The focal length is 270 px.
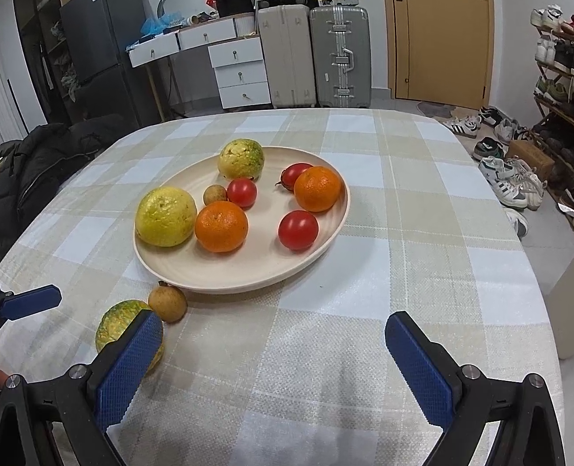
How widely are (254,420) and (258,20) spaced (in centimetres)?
179.8

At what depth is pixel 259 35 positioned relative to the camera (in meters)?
1.334

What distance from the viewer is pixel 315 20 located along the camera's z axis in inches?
47.61

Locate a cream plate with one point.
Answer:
(244, 274)

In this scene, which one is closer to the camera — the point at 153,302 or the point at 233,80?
the point at 153,302

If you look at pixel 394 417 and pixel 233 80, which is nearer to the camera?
pixel 394 417

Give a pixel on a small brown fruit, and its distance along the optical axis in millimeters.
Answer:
(168, 303), 165 millimeters

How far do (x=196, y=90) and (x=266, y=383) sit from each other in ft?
7.942

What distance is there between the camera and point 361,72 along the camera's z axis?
54.34 inches

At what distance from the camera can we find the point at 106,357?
2.76 inches

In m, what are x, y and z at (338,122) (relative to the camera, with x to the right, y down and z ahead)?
(0.085, -0.180, 0.411)

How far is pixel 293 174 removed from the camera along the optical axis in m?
0.258

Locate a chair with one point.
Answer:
(32, 173)

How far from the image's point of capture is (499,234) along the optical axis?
0.203 m

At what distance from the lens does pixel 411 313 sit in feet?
0.543

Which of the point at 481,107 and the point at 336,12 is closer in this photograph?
the point at 336,12

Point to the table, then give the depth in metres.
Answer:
[416,243], 0.210 metres

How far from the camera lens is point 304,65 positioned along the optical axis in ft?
4.718

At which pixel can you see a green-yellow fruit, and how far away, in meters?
(116, 325), 0.129 meters

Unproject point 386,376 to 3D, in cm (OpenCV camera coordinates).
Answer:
(6.0, 8.5, 13.7)

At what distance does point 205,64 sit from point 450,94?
2.038 metres

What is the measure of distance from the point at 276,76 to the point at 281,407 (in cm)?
176.2
